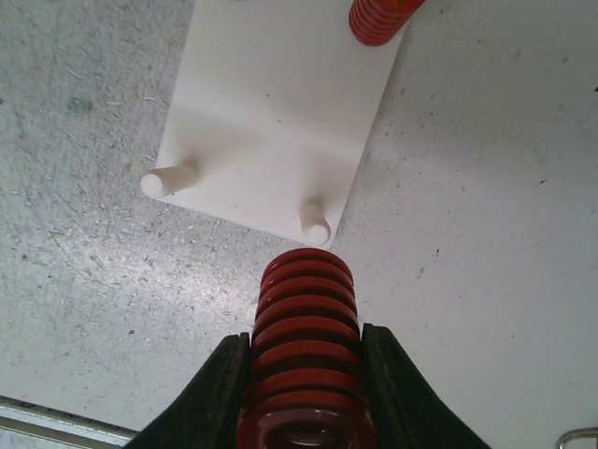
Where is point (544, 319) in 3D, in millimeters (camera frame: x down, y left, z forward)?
(72, -186, 269)

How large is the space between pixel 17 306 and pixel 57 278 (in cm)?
3.7

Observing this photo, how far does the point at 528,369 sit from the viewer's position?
0.911ft

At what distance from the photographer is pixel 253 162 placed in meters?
0.227

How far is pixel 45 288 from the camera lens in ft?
0.823

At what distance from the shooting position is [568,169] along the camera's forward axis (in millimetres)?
247

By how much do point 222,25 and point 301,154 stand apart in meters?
0.091

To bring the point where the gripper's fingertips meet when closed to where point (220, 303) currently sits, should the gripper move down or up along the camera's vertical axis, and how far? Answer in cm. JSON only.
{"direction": "down", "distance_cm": 2.4}

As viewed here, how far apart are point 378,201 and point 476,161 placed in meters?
0.071

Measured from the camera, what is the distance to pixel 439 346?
270 millimetres

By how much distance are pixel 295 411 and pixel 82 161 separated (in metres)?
0.225

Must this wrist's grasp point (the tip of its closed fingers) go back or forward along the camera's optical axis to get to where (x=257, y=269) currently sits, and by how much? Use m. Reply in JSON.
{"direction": "forward", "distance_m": 0.158}

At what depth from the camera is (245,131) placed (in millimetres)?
226

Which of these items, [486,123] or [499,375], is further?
[499,375]

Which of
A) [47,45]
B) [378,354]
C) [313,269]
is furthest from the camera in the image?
[47,45]

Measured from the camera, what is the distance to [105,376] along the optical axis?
0.266 meters

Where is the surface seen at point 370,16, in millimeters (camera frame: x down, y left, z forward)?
(-105, -38, 184)

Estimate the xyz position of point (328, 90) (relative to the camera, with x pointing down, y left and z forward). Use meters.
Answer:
(-0.083, -0.020, 0.227)

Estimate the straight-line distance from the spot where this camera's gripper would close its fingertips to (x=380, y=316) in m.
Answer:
0.181

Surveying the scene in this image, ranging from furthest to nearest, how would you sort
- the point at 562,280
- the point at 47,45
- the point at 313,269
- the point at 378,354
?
the point at 562,280
the point at 47,45
the point at 313,269
the point at 378,354

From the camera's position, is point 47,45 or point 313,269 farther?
point 47,45

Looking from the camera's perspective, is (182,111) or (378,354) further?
(182,111)

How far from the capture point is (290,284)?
0.328 ft

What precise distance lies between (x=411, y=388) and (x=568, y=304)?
27.8cm

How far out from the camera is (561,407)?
11.25 inches

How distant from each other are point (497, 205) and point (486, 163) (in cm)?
3.1

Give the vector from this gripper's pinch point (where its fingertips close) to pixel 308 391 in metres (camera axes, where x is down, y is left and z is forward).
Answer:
(0.003, -0.002, -0.018)
